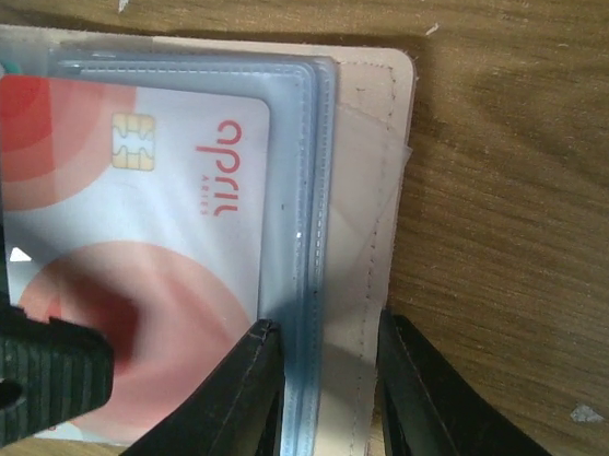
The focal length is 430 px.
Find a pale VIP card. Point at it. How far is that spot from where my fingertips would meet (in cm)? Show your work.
Where the fingertips would meet: at (331, 342), depth: about 9.6 cm
Pale VIP card: at (135, 185), depth: about 9.4 cm
Forward = object depth - fingertip depth = 9.4 - 9.6 = -0.2 cm
Right of the fingertips: about -4.4 cm
Down from the fingertips: about -3.5 cm
Straight-line distance = sqrt(forward^2 + right^2 + down^2) = sqrt((-0.2)^2 + (-4.4)^2 + (-3.5)^2) = 5.6 cm
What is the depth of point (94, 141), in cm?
9.3
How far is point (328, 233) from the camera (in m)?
0.09
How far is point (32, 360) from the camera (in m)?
0.08
